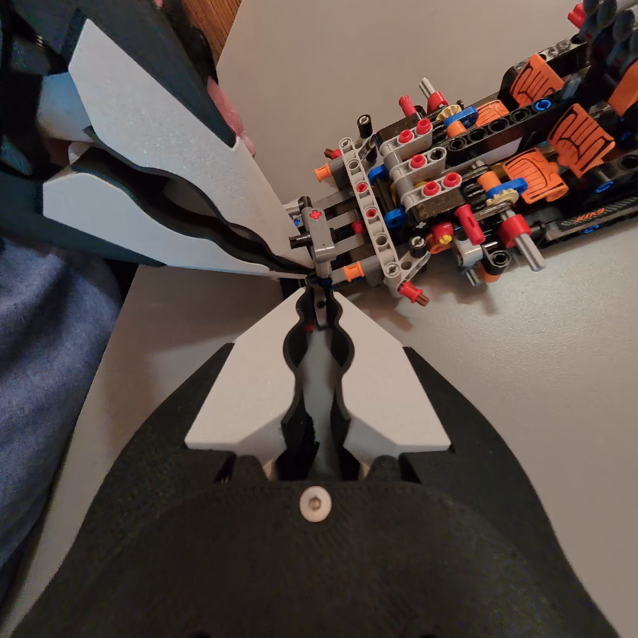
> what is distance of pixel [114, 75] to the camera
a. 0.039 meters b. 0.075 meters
b
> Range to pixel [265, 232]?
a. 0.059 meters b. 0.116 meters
b
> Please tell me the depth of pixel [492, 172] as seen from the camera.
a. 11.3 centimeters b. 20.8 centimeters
a
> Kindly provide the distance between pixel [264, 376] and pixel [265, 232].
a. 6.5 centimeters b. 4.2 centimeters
a
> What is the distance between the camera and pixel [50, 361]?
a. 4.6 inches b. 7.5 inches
b
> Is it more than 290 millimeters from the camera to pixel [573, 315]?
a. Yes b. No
b
